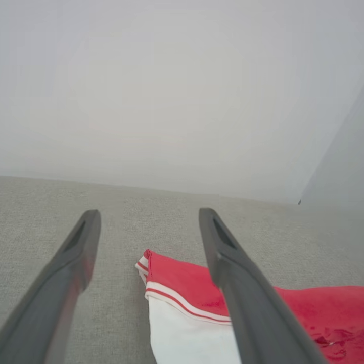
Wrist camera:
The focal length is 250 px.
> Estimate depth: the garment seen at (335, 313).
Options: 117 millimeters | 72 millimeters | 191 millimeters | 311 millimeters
311 millimeters
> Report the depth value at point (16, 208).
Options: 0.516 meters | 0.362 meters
0.362 meters
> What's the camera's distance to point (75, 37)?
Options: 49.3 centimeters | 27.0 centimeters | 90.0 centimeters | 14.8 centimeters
49.3 centimeters
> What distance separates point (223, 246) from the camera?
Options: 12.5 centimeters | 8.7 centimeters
8.7 centimeters
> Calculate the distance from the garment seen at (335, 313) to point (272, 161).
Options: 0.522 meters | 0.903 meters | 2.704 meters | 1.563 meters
0.522 meters
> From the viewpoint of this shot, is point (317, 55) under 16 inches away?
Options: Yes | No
No
